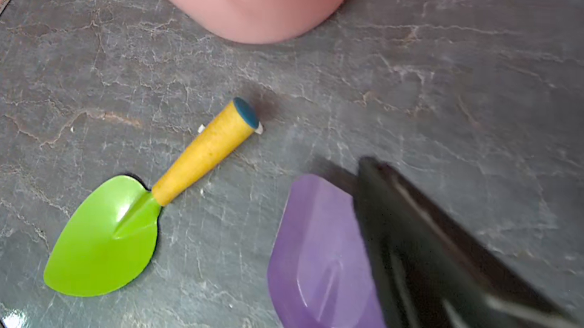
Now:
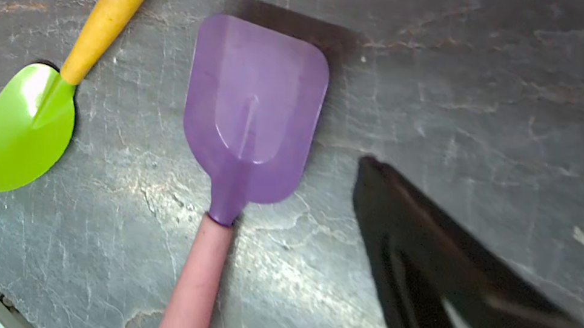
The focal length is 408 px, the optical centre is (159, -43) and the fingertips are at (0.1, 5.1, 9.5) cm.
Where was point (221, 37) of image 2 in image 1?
[311, 196]
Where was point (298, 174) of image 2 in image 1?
out of view
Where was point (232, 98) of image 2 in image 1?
[316, 258]
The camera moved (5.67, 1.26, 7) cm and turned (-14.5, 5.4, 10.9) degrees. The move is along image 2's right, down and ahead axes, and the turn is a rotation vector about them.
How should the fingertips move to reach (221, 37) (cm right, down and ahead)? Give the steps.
Same point in image 1: (311, 196)
Lens distortion: small
With the camera's turn undone = (311, 196) rotated by (14.5, -5.4, -10.9) degrees = (284, 44)
Disparity in x = 284 - 221 = 63 px
Pixels from centre = 284 - 159 = 125 px
Depth = (focal length * move right - pixels from centre * move ahead) / disparity = (408 * 5.67 - 125 * 7) / 63 = (2313.36 - 875) / 63 = 1438.36 / 63 = 22.8 cm
Right of the camera: about 3.5 cm
Down from the camera: about 4.2 cm
Offset = (right, down, depth) - fingertips = (3.5, 4.2, 22.8) - (0.1, 5.1, 9.5) = (3.4, -0.9, 13.3) cm
Between the fingers? no
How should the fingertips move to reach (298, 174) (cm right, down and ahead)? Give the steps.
Same point in image 1: out of view, so can't triangulate
Depth by eye: about 20.1 cm
Right of the camera: about 6.8 cm
Down from the camera: about 10.0 cm
Offset = (right, down, depth) - fingertips = (6.8, 10.0, 20.1) - (0.1, 5.1, 9.5) = (6.7, 4.9, 10.6) cm
Between the fingers? no
